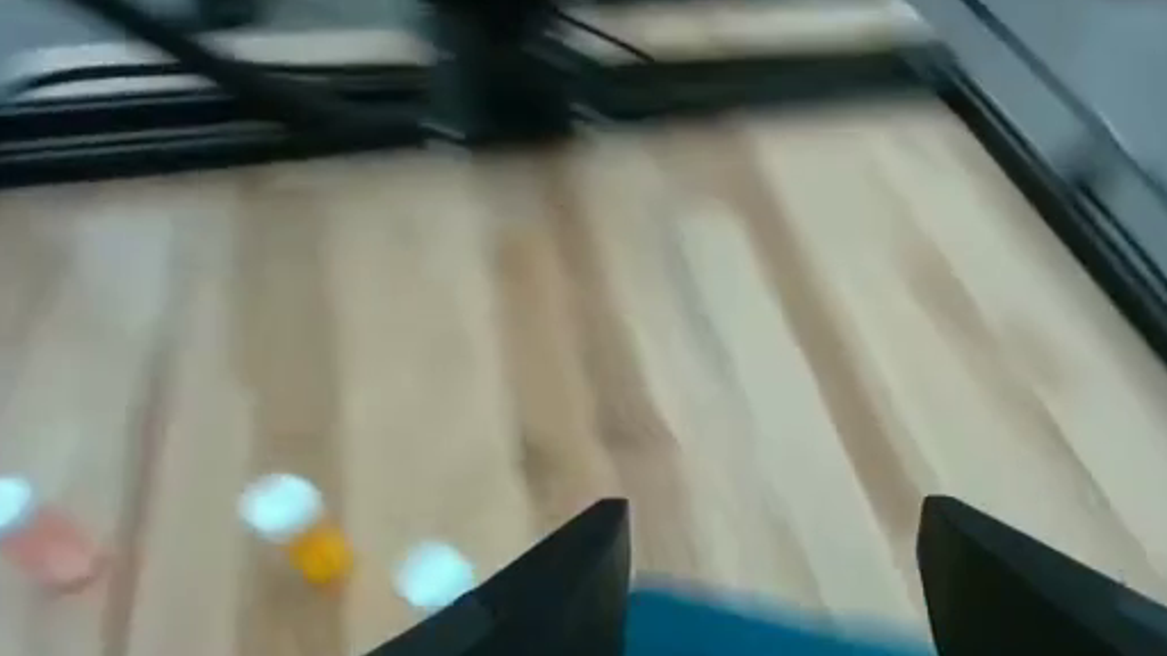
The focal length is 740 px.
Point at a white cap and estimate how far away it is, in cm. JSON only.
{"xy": [279, 509], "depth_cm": 30.2}
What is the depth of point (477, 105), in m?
0.540
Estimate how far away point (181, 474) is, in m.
0.367
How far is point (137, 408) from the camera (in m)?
0.387
